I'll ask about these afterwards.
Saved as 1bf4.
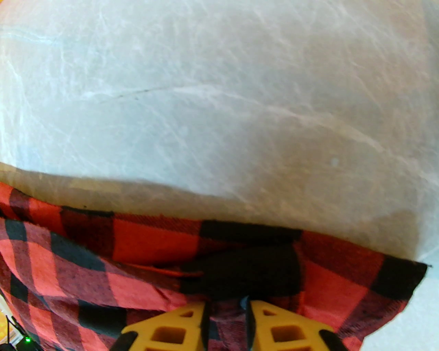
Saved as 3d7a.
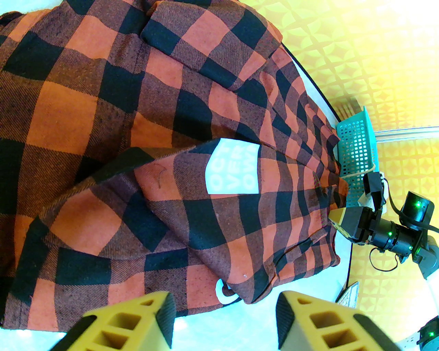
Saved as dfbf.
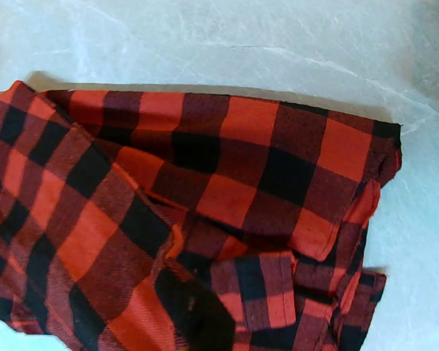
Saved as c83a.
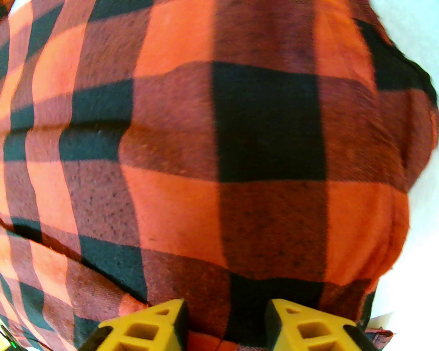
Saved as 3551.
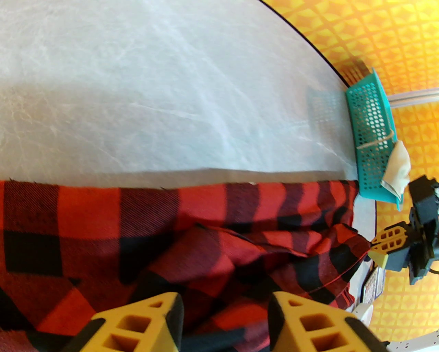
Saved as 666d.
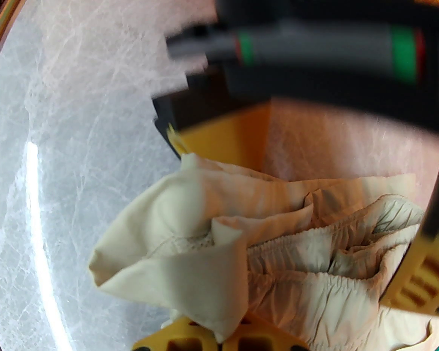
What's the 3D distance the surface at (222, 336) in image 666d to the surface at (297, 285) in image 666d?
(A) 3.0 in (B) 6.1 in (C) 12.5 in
(A) 3.0 in
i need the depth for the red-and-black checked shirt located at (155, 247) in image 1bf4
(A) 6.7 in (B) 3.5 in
(B) 3.5 in
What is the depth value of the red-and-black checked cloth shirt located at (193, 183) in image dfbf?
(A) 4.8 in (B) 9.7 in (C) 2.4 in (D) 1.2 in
(B) 9.7 in
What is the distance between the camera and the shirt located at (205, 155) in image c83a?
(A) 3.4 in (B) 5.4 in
(A) 3.4 in
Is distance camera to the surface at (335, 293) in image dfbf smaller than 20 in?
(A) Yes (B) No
(A) Yes
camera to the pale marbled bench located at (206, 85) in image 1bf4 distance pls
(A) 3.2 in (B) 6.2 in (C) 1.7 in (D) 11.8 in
(A) 3.2 in
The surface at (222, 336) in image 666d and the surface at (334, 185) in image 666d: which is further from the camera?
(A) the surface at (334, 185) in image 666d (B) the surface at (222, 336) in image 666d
(A) the surface at (334, 185) in image 666d
